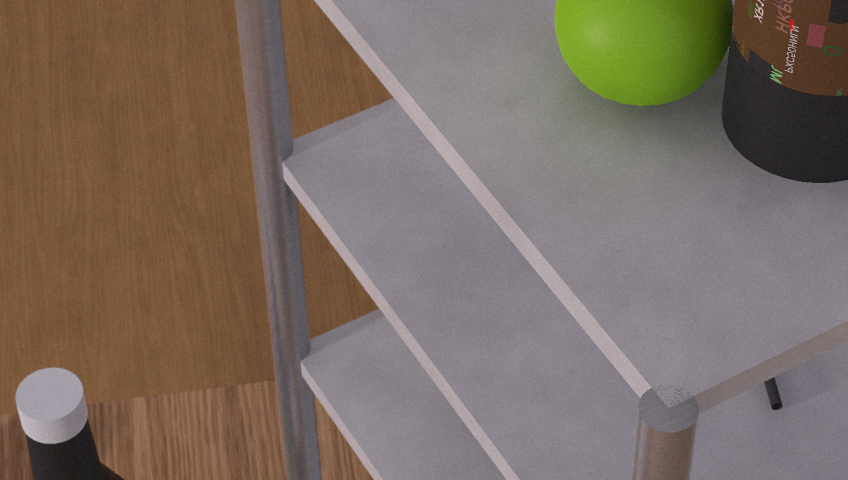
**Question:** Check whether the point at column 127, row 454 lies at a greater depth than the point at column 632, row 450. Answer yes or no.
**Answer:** yes

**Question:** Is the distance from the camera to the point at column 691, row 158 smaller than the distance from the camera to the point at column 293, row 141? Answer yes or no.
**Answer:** yes

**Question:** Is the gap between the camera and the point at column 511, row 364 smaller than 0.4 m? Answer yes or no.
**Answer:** no

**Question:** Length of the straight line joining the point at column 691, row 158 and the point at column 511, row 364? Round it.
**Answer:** Just about 0.15 m.

